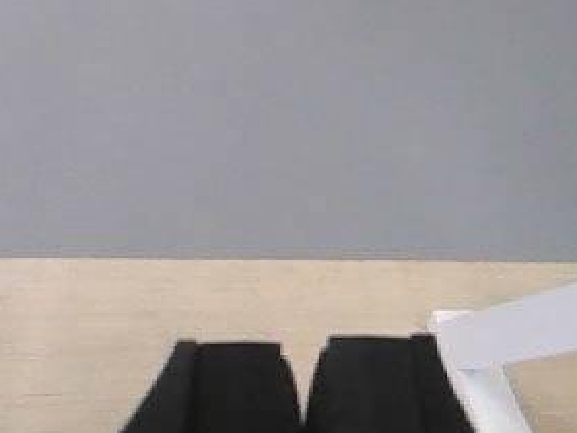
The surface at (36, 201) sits 1.5 metres from the camera.
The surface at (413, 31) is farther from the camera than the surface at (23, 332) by 0.9 metres.
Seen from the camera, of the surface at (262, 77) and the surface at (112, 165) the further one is the surface at (262, 77).
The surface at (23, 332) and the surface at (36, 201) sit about 0.3 metres from each other.
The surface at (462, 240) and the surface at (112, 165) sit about 0.6 metres from each other.
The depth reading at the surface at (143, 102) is 1.8 metres.
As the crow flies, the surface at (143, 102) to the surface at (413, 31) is 0.7 metres.
